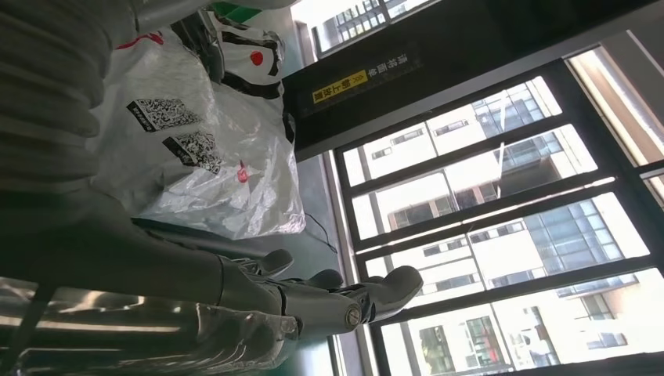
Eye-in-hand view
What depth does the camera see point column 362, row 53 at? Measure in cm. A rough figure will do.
Point column 362, row 53 has a depth from the camera of 51 cm.
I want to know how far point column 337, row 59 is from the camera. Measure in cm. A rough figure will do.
From the lens, point column 337, row 59 is about 52 cm away.
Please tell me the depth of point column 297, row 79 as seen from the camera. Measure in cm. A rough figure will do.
The camera sees point column 297, row 79 at a depth of 54 cm.
